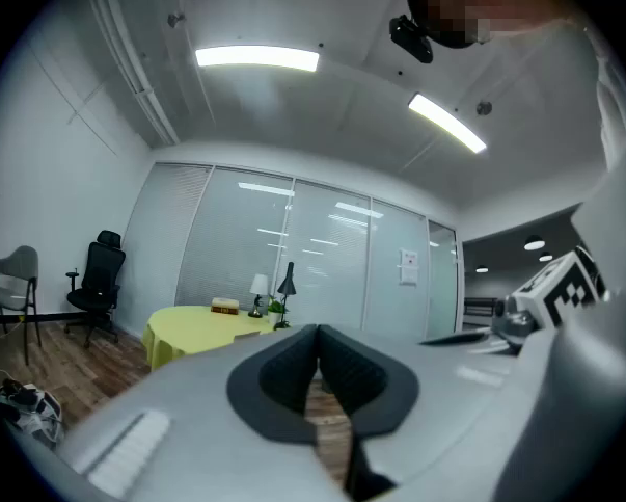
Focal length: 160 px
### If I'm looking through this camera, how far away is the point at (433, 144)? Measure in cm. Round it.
approx. 207 cm

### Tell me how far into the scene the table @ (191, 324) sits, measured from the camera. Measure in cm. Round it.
approx. 74 cm

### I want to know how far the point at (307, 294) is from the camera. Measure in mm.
approx. 1701 mm

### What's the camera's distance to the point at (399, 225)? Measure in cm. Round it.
approx. 213 cm

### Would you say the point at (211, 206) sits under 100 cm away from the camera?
no

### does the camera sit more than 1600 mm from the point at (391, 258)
yes

